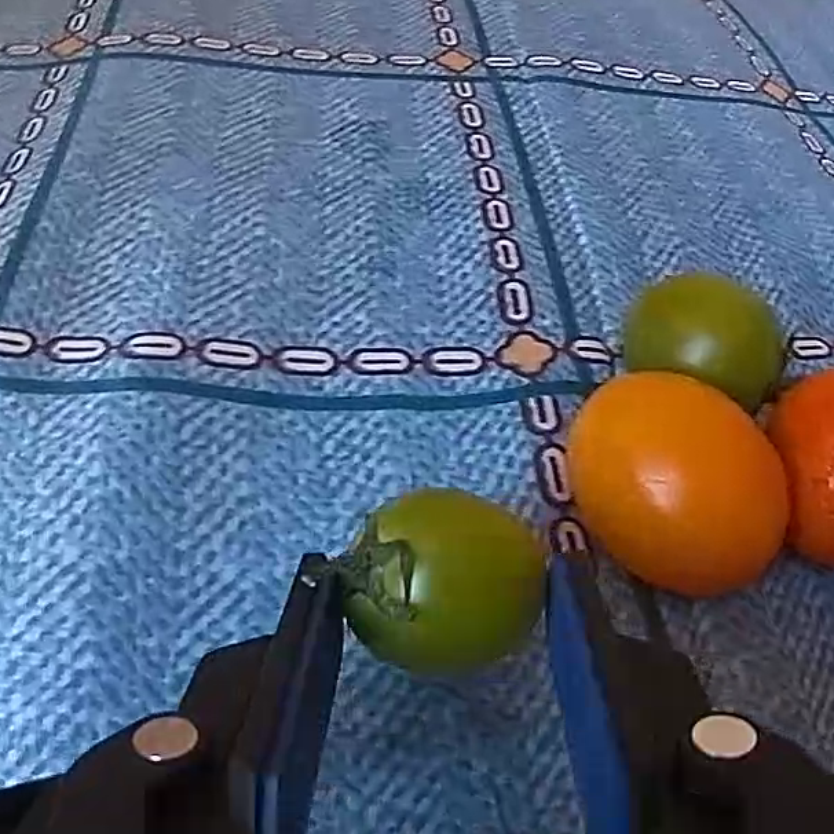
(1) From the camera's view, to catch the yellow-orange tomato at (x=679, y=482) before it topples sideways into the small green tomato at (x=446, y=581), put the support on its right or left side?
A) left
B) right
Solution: A
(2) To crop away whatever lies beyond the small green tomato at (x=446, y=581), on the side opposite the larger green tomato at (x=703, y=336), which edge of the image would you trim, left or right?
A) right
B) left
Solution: B
